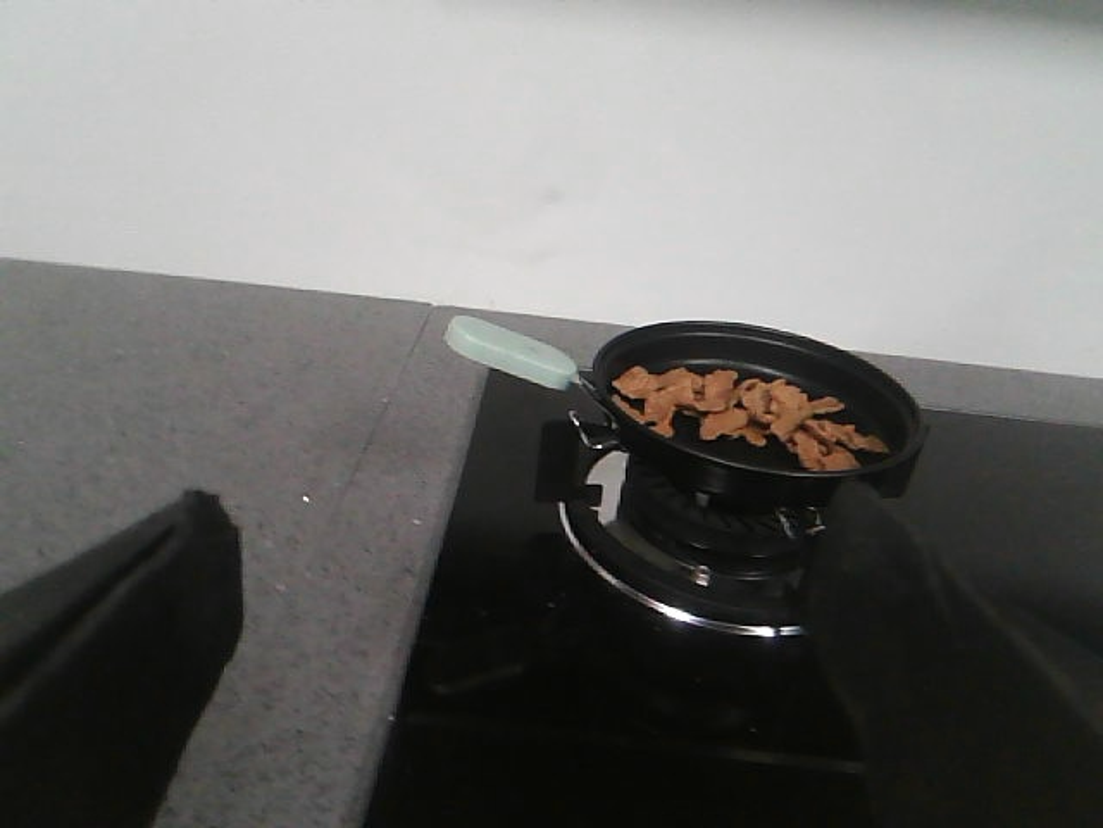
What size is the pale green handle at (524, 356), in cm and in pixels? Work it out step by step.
Real span ≈ 6.4 cm
Edge pixels: (446, 329), (576, 375)
Span in the image = √((576 − 446)² + (375 − 329)²) = 138 px
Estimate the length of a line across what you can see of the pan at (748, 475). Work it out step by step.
Real span ≈ 19.4 cm
Edge pixels: (513, 375), (921, 446)
Span in the image = √((921 − 513)² + (446 − 375)²) = 414 px
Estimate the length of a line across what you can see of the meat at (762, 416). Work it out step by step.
Real span ≈ 14.5 cm
Edge pixels: (615, 381), (886, 446)
Span in the image = √((886 − 615)² + (446 − 381)²) = 279 px
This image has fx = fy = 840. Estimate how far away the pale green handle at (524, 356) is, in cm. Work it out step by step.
Distance from the camera = focal length × real span / span in the image = 840 × 6.4 / 138 = 39.0 cm
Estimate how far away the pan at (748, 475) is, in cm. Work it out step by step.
Distance from the camera = focal length × real span / span in the image = 840 × 19.4 / 414 = 39.4 cm
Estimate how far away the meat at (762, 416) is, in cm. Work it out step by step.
Distance from the camera = focal length × real span / span in the image = 840 × 14.5 / 279 = 43.7 cm
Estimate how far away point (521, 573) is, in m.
0.42
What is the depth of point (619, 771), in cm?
32.5
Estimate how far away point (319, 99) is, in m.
0.64
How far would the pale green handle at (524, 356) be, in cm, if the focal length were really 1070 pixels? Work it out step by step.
Distance from the camera = focal length × real span / span in the image = 1070 × 6.4 / 138 = 49.6 cm
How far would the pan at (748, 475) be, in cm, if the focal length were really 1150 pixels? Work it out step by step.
Distance from the camera = focal length × real span / span in the image = 1150 × 19.4 / 414 = 53.9 cm
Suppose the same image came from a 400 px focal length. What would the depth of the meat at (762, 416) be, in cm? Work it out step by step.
Distance from the camera = focal length × real span / span in the image = 400 × 14.5 / 279 = 20.8 cm
